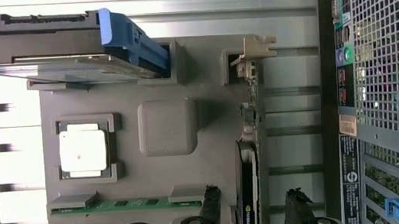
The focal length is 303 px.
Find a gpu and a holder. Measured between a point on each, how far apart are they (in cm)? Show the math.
Gpu: pixel (248, 205), depth ≈ 22.3 cm
Holder: pixel (168, 125), depth ≈ 15.5 cm
Difference in the image plane ≈ 7.7 cm
Depth difference = 22.3 - 15.5 = 6.8 cm
Straight-line distance = √(difference in the image plane² + depth difference²) = √(7.7² + 6.8²) = 10.3 cm
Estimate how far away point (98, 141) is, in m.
0.276
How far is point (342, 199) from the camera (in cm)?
29.1
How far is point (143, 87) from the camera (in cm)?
29.3
